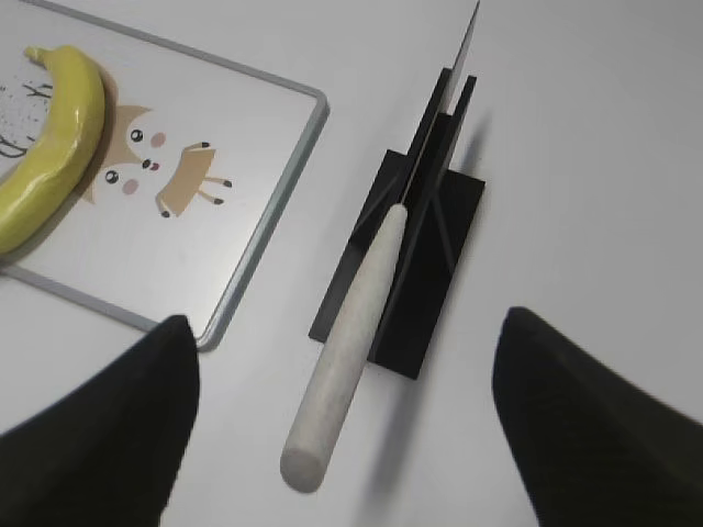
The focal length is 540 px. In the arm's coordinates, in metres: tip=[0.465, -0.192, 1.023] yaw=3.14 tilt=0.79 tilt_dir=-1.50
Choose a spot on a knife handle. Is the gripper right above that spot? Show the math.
Knife handle: at (352, 329)
Spot straight below the gripper: (369, 414)
Offset right in the image: about -0.003 m
Offset up in the image: about 0.026 m
Image right, in the arm's axes = (cos(yaw), sin(yaw)) = (cos(3.14), sin(3.14)) = (-1.000, 0.002)
Image up, in the arm's axes = (-sin(yaw), cos(yaw)) = (-0.002, -1.000)
Move = offset right * image right + offset up * image up = -0.003 * (-1.000, 0.002) + 0.026 * (-0.002, -1.000) = (0.003, -0.026) m
Goal = tip + move = (0.465, -0.192) + (0.003, -0.026) = (0.468, -0.218) m
Length of the move = sqrt(0.003^2 + (-0.026)^2) = 0.026 m
Lined up (within 0.02 m)? 0.026 >= 0.02, so no
